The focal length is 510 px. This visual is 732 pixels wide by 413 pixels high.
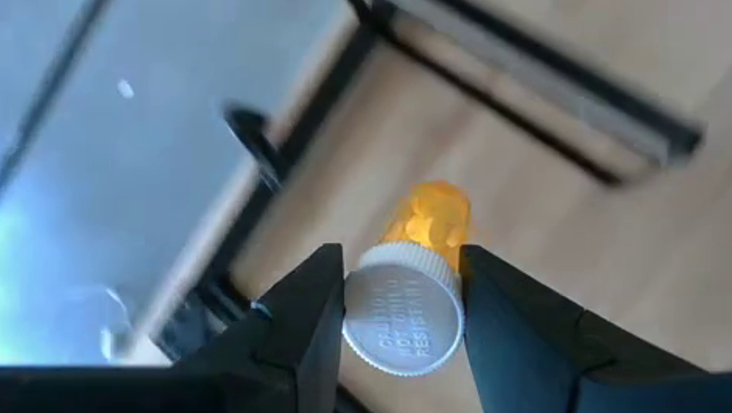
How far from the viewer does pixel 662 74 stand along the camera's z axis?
1.089 feet

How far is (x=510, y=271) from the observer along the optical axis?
92 millimetres

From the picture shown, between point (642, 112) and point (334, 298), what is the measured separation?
5.82 inches

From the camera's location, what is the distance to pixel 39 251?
1684 mm

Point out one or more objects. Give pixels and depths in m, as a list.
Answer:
- orange bottle (425, 222): 0.126 m

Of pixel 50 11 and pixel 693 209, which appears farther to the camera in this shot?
pixel 50 11

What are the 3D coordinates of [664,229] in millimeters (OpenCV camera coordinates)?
(195, 15, 331)

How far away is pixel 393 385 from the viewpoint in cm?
38.8

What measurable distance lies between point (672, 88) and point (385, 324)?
31.8cm

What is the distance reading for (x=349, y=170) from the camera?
40.5cm

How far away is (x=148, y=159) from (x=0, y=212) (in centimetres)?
67.7

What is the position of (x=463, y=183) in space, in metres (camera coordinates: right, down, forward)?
(0.072, -0.018, 0.375)

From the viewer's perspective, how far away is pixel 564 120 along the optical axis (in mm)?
352

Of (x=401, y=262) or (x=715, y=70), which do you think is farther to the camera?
(x=715, y=70)

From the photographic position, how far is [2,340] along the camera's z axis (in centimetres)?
173.3

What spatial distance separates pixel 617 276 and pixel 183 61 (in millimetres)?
1443

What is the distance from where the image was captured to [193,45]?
58.29 inches

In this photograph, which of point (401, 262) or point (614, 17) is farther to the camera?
point (614, 17)
